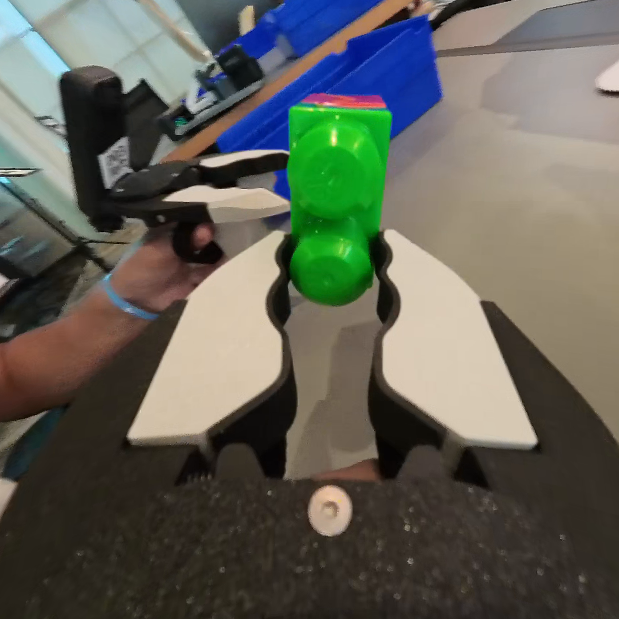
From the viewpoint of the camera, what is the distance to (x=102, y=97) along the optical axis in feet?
0.798

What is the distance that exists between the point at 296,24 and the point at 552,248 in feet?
2.461

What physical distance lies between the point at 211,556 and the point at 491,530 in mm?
36

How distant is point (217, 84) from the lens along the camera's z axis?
2.499ft

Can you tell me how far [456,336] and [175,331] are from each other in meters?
0.065

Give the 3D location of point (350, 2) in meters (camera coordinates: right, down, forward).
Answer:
(0.090, -0.659, 0.676)

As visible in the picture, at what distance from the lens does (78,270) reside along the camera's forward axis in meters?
4.061

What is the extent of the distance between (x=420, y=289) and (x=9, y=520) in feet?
0.291

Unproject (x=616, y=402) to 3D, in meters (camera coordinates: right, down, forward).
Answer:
(0.137, 0.040, 0.157)

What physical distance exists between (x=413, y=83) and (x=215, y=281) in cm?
45.1

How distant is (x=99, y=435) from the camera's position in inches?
2.69

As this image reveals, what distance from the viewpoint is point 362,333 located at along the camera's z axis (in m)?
0.267

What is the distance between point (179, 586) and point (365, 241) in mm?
95

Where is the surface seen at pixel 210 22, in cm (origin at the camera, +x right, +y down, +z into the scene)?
(-90.5, -265.9, 304.2)

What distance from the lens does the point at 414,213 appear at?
12.68 inches

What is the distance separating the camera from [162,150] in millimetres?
840

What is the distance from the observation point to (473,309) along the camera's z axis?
0.290 ft

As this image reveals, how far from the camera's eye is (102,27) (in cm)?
371.4
